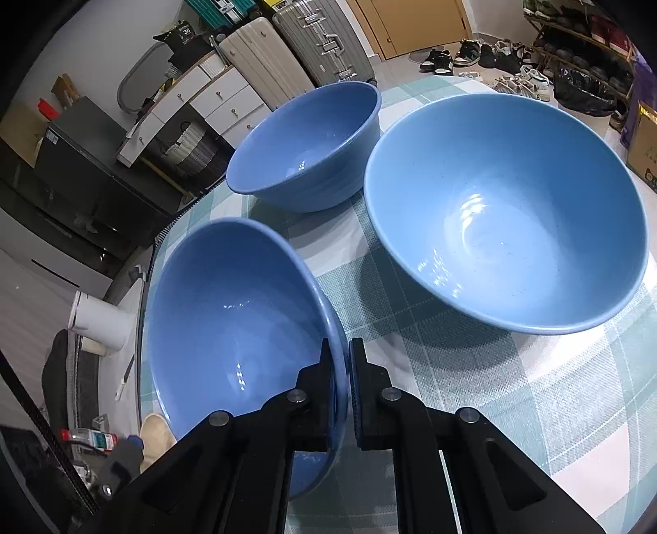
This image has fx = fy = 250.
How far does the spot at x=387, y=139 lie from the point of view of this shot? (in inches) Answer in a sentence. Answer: Measured from the camera, the spot at x=387, y=139 is 5.4 inches away.
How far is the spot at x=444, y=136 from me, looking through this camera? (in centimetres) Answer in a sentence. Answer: The distance from the camera to the spot at x=444, y=136 is 14.9 centimetres.
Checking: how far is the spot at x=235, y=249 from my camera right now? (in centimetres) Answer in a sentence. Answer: The spot at x=235, y=249 sits 16.0 centimetres from the camera.
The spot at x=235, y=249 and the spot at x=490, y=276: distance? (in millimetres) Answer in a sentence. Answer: A straight line from the spot at x=235, y=249 to the spot at x=490, y=276 would be 180 millimetres long.
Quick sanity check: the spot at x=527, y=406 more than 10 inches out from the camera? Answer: No
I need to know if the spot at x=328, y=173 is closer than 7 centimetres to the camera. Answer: No
